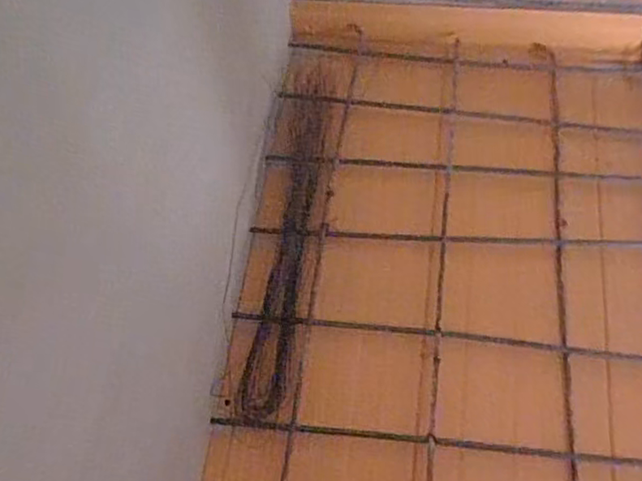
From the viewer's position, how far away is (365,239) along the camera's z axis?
2.490 ft

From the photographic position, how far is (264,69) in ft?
2.504

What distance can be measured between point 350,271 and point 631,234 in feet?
1.094

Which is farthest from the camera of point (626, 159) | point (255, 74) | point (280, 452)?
point (626, 159)

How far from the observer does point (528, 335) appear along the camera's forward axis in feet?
2.327

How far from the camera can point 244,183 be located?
0.713m

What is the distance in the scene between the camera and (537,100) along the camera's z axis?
33.51 inches

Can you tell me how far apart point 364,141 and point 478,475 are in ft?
1.366

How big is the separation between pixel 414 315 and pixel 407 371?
0.208 feet

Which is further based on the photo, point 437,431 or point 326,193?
point 326,193

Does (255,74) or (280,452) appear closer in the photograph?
(280,452)

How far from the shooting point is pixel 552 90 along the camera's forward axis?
2.816 ft

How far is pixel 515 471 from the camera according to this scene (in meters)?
0.648

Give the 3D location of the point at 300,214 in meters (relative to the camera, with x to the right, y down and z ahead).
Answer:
(-0.025, -0.031, 0.761)

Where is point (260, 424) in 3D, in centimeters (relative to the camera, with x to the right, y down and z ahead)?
(-6.3, 19.2, 65.4)

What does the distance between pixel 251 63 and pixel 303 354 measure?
0.333 meters

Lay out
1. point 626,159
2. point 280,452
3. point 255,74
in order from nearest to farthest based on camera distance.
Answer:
1. point 280,452
2. point 255,74
3. point 626,159

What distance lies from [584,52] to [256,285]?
554 mm

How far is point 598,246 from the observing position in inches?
29.80

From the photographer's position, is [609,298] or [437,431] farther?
[609,298]

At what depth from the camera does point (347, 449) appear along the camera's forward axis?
2.194ft

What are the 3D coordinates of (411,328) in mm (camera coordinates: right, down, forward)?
(103, 100, 721)

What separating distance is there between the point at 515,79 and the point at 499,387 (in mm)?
427
